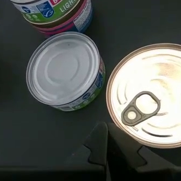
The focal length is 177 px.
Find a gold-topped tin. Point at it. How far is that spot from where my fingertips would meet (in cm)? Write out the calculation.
Where the fingertips would meet: at (106, 129), depth ≈ 10.9 cm
Gold-topped tin: at (166, 95), depth ≈ 13.7 cm
Ahead = object depth − fingertip depth = 13.7 − 10.9 = 2.8 cm
Right of the fingertips ≈ 4.9 cm
Down from the fingertips ≈ -2.1 cm
Total distance = √(ahead² + right² + down²) = √(2.8² + 4.9² + (-2.1)²) = 6.0 cm
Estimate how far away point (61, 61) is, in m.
0.187
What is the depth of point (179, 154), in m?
0.160
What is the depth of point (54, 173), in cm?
3.4
